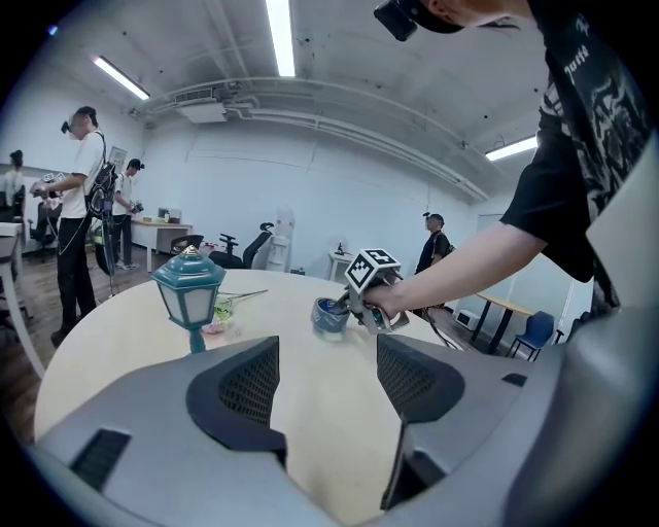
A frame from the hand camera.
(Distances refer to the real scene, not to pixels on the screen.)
dist pixel [462, 201] to pixel [303, 213]? Round it. Answer in a sentence.
The Euclidean distance from pixel [462, 201] to pixel [303, 213] measures 3.8 m.
Depth reading at pixel [303, 213]? Round it. Answer in a sentence.
Along the camera's viewing axis, pixel [303, 213] is 2.7 m out.
Of pixel [453, 214] and pixel [203, 249], which lies nearer to the camera? Answer in a sentence.
Of pixel [453, 214] and pixel [203, 249], the shallower in depth is pixel [203, 249].
What distance separates pixel [411, 332] from pixel [243, 132]? Round it. Answer in a sentence.
The distance from pixel [411, 332] to pixel [243, 132] is 3.9 m.
As seen in the photo, which lies farther from the camera: pixel [411, 332] or pixel [243, 132]? Answer in a sentence.
In terms of distance to the camera, between pixel [411, 332] and pixel [243, 132] the larger belongs to pixel [243, 132].
distance from camera to pixel [462, 201]? Round it. Answer in a sentence.
Pixel [462, 201] appears at a camera distance of 3.0 m.
What distance is pixel [442, 307] from the camera at? Round it. Answer in a sentence.
Pixel [442, 307] has a depth from the camera of 3.2 m.
